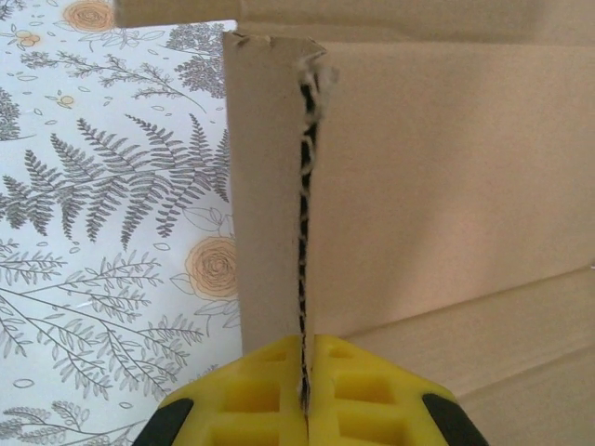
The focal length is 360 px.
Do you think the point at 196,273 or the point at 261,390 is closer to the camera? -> The point at 261,390
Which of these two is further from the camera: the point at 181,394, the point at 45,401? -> The point at 45,401
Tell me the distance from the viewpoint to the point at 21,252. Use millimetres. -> Approx. 194 mm
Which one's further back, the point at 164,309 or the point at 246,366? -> The point at 164,309
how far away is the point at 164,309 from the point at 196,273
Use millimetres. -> Approx. 27 mm
